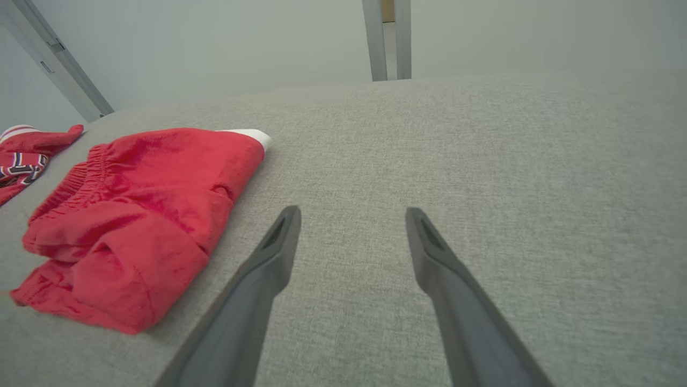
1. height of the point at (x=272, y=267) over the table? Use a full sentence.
The point at (x=272, y=267) is 6.9 centimetres above the table.
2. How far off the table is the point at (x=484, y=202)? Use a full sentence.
Measured up from the table, the point at (x=484, y=202) is at 0.0 centimetres.
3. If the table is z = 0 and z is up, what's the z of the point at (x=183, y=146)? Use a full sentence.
Measured up from the table, the point at (x=183, y=146) is at 3.8 centimetres.
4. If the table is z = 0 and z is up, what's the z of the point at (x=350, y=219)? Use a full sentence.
Measured up from the table, the point at (x=350, y=219) is at 0.0 centimetres.
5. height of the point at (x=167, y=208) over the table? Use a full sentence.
Relative to the table, the height of the point at (x=167, y=208) is 2.9 centimetres.
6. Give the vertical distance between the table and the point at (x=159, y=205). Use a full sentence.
Relative to the table, the height of the point at (x=159, y=205) is 2.9 centimetres.
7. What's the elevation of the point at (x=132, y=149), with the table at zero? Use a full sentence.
Measured up from the table, the point at (x=132, y=149) is at 4.3 centimetres.
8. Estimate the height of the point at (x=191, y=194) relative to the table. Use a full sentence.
Relative to the table, the height of the point at (x=191, y=194) is 3.1 centimetres.
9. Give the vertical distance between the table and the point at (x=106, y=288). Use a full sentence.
Relative to the table, the height of the point at (x=106, y=288) is 3.7 centimetres.
